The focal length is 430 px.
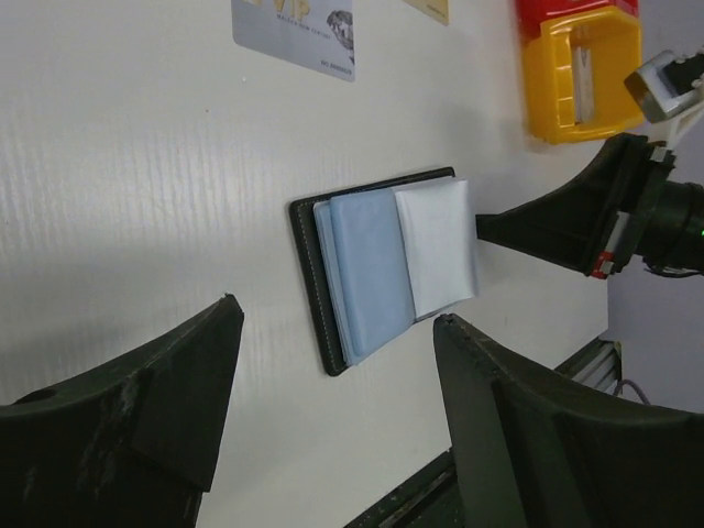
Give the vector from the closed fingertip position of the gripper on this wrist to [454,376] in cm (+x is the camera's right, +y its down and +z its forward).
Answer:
(3.4, 1.0, -3.2)

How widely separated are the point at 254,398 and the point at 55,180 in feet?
0.425

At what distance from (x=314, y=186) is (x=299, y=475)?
163mm

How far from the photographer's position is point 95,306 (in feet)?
0.542

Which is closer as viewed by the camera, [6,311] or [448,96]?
[6,311]

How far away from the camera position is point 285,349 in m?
0.231

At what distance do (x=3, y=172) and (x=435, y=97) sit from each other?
0.922 feet

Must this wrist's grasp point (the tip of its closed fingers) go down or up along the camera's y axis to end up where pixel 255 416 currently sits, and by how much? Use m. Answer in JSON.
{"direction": "down", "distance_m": 0.056}

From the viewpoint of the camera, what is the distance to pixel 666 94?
286mm

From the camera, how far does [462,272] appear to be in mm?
333

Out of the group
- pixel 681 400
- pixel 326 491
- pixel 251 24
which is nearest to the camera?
pixel 251 24

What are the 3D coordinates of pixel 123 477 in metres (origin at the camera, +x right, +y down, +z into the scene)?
(-0.040, 0.036, 0.074)

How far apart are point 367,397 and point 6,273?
0.203 meters

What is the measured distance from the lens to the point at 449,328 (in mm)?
125

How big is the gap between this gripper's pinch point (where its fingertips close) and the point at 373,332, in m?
0.120

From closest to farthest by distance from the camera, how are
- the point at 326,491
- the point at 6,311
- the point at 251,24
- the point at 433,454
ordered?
the point at 6,311 → the point at 251,24 → the point at 326,491 → the point at 433,454

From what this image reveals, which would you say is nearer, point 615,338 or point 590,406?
point 590,406

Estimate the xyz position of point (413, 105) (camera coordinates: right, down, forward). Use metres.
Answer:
(0.042, -0.120, 0.313)

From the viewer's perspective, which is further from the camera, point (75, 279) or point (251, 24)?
point (251, 24)

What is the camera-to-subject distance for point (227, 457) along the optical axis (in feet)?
0.676

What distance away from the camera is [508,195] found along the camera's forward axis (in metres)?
0.431

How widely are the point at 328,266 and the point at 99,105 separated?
0.130 meters

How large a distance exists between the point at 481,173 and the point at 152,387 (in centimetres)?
35.8

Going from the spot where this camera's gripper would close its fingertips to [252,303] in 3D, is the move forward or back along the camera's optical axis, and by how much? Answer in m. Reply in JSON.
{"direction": "forward", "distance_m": 0.067}

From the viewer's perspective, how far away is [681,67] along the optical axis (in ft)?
0.921

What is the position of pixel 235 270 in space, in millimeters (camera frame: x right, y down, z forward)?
(-58, 0, 210)

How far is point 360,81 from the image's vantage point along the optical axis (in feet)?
0.895
